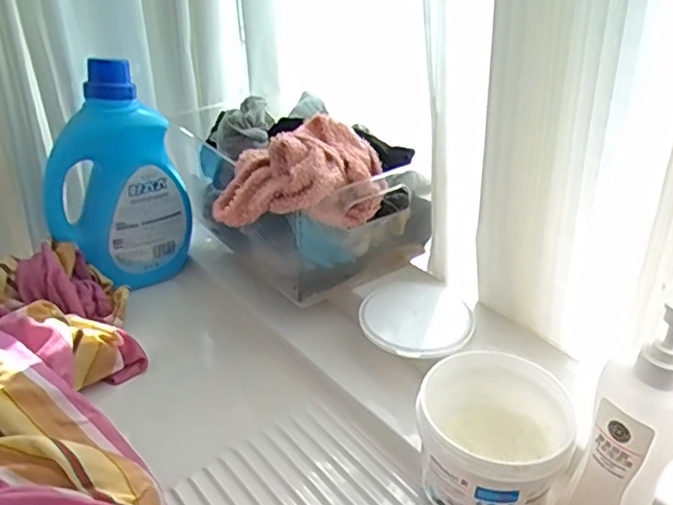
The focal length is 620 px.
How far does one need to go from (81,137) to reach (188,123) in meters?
0.212

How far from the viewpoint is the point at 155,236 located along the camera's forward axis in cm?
77.3

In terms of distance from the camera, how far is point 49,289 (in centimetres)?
65.5

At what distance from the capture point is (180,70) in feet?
2.865

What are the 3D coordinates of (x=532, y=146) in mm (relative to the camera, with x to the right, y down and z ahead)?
(173, -94, 544)

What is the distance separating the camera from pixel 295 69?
0.919m

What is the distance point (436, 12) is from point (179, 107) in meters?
0.453

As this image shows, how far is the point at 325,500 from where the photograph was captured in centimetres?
53.5

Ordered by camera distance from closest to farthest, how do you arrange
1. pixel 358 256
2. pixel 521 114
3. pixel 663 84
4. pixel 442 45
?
pixel 663 84, pixel 521 114, pixel 442 45, pixel 358 256

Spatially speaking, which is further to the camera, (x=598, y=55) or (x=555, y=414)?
(x=555, y=414)

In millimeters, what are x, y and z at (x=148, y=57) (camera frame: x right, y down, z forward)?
(-254, -263, 833)

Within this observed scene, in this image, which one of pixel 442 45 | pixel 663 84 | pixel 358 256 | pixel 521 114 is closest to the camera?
pixel 663 84

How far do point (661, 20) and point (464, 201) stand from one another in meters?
0.286

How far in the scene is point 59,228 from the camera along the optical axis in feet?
2.452

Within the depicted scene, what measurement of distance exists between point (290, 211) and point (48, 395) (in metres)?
0.265

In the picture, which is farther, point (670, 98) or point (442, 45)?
point (442, 45)

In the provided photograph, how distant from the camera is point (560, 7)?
0.474 metres

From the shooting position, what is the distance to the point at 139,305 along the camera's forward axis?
807 mm

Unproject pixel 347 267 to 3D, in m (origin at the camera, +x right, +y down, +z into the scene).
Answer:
(0.012, 0.017, 0.698)

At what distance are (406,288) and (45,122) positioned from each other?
50.2 cm

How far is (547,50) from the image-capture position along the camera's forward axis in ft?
1.615

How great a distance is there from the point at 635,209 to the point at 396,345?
25.7cm

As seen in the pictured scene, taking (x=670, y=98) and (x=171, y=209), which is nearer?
(x=670, y=98)
